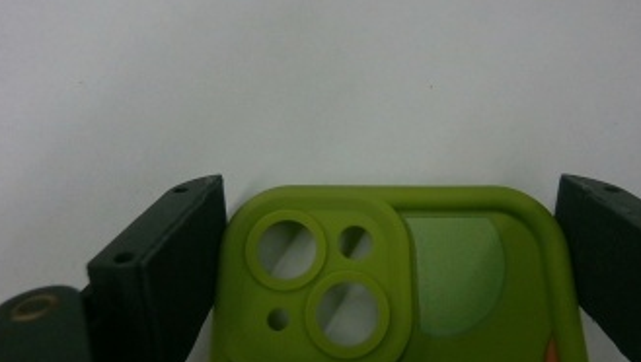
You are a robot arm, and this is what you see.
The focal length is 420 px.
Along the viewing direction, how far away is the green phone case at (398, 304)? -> Around 7.8 cm.
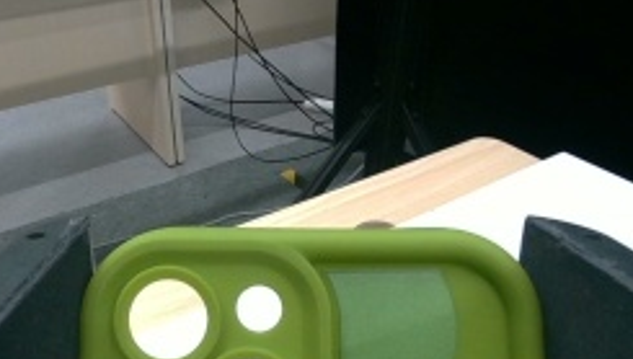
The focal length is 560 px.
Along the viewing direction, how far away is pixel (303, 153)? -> Around 189.4 cm.
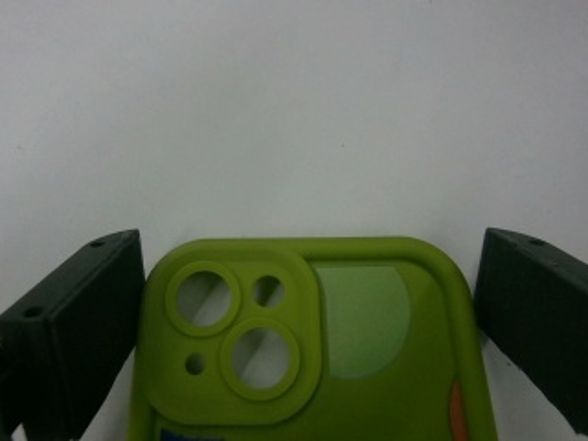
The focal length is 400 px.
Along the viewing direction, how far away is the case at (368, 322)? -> Around 8.2 cm.
